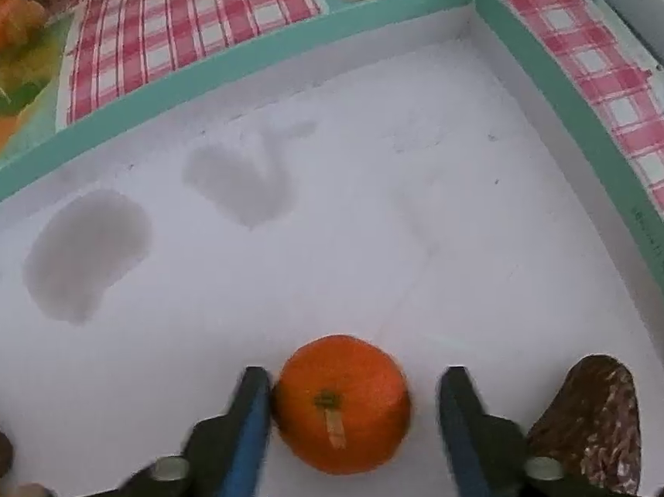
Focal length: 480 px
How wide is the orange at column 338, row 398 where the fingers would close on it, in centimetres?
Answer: Around 3.3cm.
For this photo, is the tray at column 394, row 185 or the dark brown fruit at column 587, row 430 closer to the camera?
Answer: The dark brown fruit.
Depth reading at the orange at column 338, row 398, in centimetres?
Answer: Around 10.3cm.
